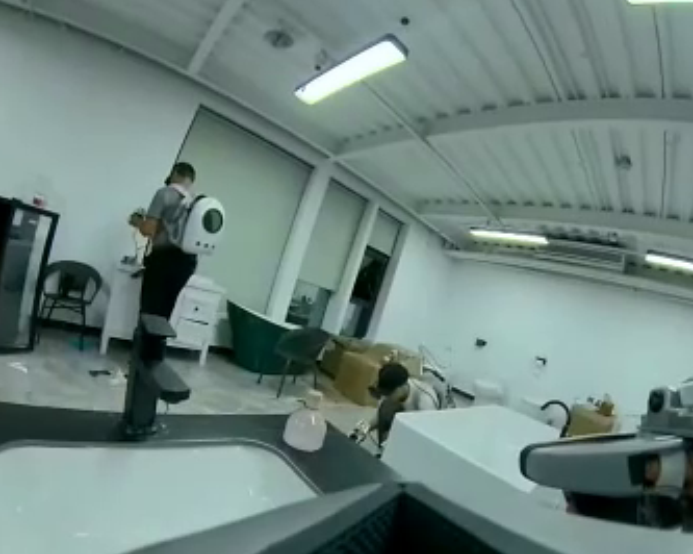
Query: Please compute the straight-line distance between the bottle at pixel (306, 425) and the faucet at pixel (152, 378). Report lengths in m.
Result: Somewhere around 0.28 meters.
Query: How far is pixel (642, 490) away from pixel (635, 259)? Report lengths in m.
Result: roughly 4.71 meters
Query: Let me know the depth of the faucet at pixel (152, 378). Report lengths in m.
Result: It's 0.38 meters away.
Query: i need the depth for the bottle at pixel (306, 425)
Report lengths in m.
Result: Somewhere near 0.53 meters.
